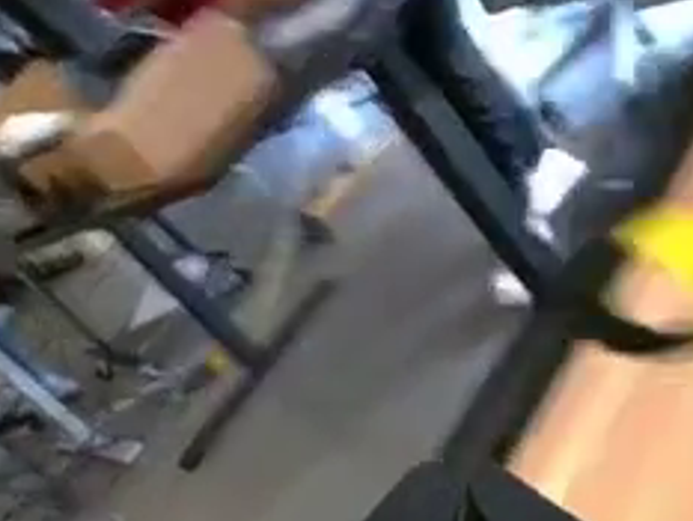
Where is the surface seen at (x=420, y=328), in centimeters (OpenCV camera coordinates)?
(20.9, 19.7, 271.1)

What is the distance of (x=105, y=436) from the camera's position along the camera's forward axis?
3.459 m

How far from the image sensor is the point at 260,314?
3.413m

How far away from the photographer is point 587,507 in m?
0.511

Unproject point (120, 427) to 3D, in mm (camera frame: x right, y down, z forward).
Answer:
(-821, 608, 3464)

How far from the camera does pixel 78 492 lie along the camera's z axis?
330.3 centimetres

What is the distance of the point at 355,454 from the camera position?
2.391 meters

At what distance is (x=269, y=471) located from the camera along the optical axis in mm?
2616

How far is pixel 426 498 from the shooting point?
96mm

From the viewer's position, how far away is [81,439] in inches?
135.09

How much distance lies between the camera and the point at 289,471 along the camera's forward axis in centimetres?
253.6
